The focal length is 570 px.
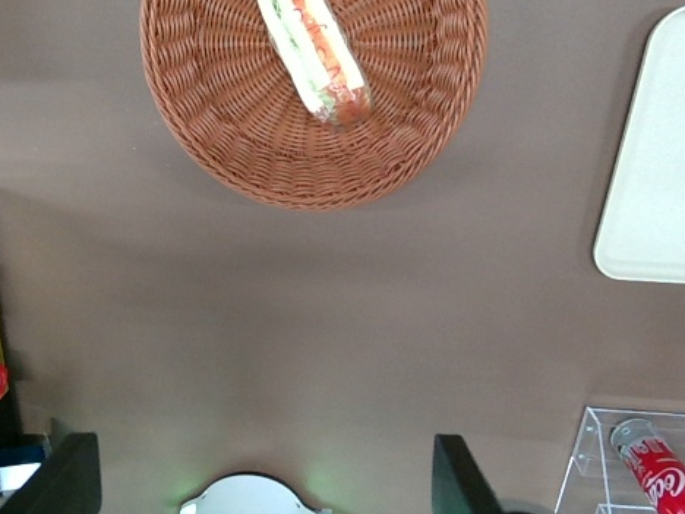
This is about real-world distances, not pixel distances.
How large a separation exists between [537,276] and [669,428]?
267 millimetres

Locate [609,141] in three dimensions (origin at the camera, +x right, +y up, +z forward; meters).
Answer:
(0.259, 0.113, 0.565)

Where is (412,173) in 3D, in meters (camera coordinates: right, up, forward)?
(0.063, 0.076, 0.524)

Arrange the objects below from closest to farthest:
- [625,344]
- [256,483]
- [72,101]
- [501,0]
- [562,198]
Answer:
[501,0] < [72,101] < [562,198] < [625,344] < [256,483]

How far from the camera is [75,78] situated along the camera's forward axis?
21.31 inches

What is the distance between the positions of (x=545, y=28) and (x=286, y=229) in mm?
312

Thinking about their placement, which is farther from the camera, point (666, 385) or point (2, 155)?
point (666, 385)

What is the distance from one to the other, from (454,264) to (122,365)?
0.408 m

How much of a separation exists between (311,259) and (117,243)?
0.212 m

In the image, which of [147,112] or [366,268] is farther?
[366,268]

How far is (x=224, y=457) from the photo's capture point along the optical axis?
0.723 metres

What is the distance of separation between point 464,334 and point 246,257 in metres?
0.260

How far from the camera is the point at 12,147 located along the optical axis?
0.568 m

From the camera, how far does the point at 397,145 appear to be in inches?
21.33

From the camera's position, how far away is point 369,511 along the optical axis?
0.756 m

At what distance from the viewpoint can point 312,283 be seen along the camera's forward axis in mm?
627

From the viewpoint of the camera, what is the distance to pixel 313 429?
0.704 meters

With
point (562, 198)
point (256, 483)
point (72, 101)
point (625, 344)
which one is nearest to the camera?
point (72, 101)

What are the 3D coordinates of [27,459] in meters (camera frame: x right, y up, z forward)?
(-0.376, -0.241, 0.652)

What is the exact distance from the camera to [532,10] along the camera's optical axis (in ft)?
1.707

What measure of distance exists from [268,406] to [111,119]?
1.230 feet

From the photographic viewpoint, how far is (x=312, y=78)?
43.2 cm
